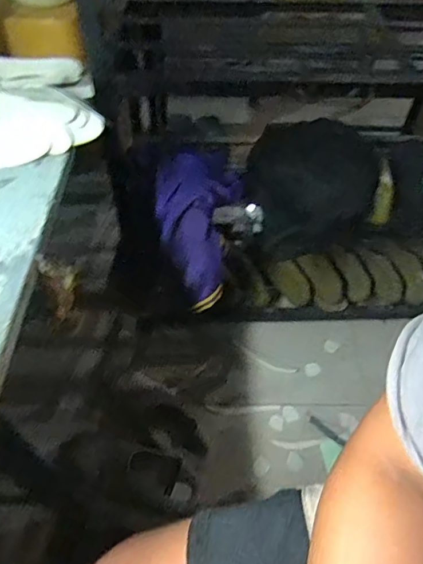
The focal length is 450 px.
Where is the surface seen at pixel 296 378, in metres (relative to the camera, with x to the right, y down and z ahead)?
(0.200, 0.224, 1.067)

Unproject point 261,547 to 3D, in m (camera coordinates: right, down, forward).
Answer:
(0.044, 0.228, 0.405)

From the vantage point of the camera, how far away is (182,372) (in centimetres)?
104.7

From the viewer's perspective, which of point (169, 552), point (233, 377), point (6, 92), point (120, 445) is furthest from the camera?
point (233, 377)

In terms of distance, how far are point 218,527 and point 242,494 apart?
1.671 ft

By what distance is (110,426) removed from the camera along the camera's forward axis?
983 mm

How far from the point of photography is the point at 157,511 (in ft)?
3.019

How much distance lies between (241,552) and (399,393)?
0.659ft

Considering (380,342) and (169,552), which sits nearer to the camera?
(169,552)

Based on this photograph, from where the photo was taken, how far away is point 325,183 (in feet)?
2.811

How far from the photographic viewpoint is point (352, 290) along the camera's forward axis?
110.8cm

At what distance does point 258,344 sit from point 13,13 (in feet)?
2.711

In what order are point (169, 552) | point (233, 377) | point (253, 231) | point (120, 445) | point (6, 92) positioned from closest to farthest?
point (169, 552) → point (6, 92) → point (253, 231) → point (120, 445) → point (233, 377)

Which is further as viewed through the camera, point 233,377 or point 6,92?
point 233,377

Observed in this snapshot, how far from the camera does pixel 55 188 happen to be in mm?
529

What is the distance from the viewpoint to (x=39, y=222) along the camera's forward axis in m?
0.497

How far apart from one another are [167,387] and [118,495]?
227mm

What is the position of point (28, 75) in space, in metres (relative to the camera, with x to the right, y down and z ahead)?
(-0.266, -0.301, 0.637)

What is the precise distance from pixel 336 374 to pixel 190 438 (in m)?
0.372

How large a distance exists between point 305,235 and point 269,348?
349mm

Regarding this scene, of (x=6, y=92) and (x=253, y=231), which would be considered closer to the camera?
(x=6, y=92)

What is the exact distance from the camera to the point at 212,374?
3.472ft

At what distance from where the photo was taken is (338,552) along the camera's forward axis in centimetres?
33.7
